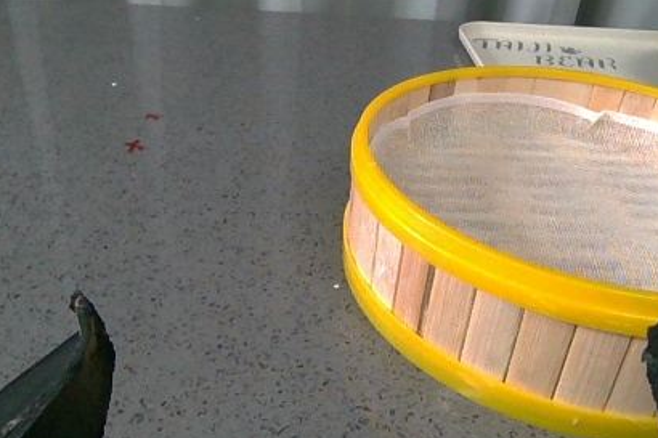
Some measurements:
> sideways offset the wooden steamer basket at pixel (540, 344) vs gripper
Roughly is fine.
3 in right.
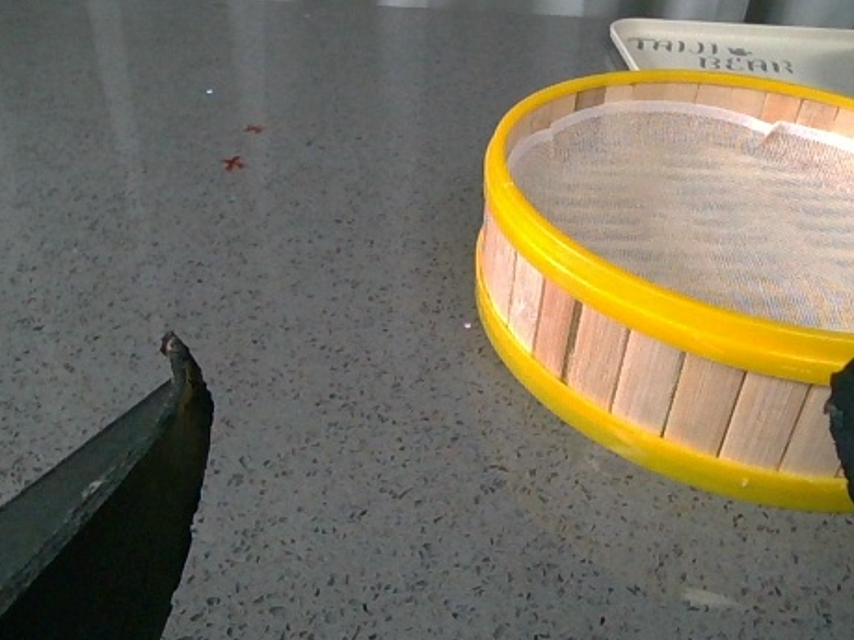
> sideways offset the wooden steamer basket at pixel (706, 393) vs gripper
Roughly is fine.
3 in right.
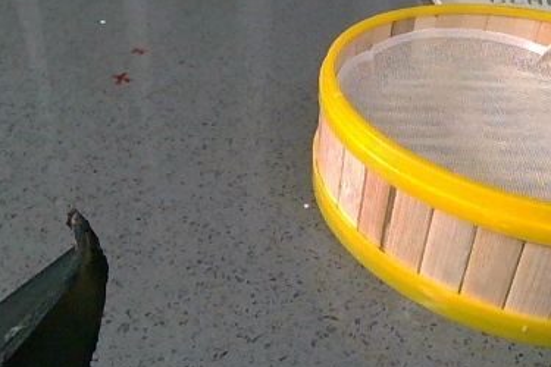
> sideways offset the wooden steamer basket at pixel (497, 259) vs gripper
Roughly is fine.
3 in right.
